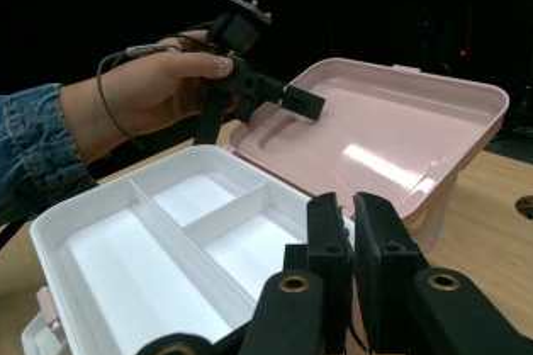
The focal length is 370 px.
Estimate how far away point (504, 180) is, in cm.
46.0
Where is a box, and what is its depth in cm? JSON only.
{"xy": [158, 245], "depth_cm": 27.7}
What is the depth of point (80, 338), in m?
0.183
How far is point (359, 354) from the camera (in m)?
0.271
